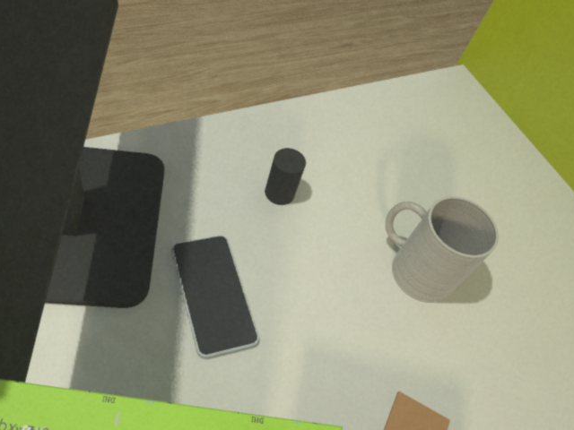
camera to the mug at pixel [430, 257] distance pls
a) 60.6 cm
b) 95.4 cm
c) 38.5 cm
a)
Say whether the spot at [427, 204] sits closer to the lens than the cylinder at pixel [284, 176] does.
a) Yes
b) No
b)
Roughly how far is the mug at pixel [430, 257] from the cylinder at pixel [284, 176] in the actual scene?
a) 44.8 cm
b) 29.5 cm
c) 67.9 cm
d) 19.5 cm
d)
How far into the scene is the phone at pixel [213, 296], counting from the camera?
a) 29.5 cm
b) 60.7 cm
b)
